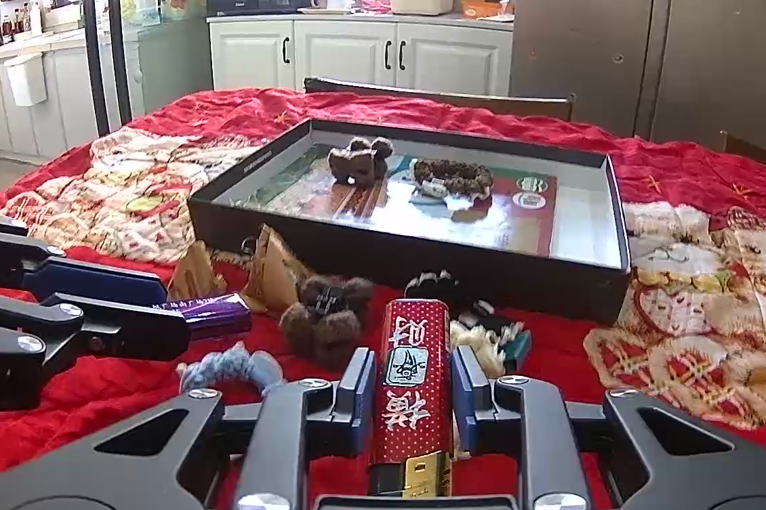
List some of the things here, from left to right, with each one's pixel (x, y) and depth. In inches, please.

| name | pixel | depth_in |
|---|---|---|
| white cabinet | [68, 77] | 84.5 |
| brown paper packet | [194, 276] | 11.1 |
| white cabinet | [249, 53] | 79.9 |
| blue scrunchie | [259, 368] | 9.7 |
| brown paper packet | [275, 273] | 11.7 |
| brown fuzzy hair tie | [325, 326] | 10.4 |
| white cabinet | [358, 51] | 74.6 |
| brown fuzzy hair tie | [364, 161] | 17.8 |
| white cabinet | [436, 58] | 71.9 |
| brown fuzzy hair tie | [456, 178] | 18.6 |
| wooden chair | [561, 108] | 28.7 |
| black rectangular tray | [594, 290] | 11.7 |

